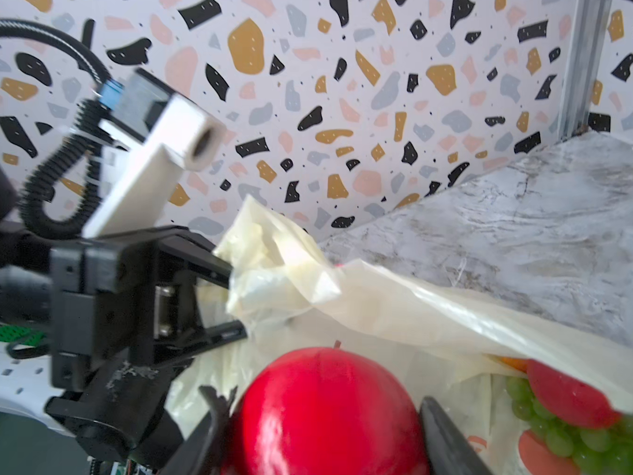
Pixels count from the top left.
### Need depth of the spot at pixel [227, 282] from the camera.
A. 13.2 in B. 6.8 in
B.

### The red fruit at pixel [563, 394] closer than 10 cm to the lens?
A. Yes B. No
B.

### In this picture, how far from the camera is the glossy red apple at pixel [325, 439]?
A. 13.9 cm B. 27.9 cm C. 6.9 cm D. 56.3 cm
C.

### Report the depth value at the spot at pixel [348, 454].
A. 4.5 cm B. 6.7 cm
B.

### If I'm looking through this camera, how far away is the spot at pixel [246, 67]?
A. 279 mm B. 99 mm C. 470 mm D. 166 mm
C.

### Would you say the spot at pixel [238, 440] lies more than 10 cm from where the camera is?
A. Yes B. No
B.

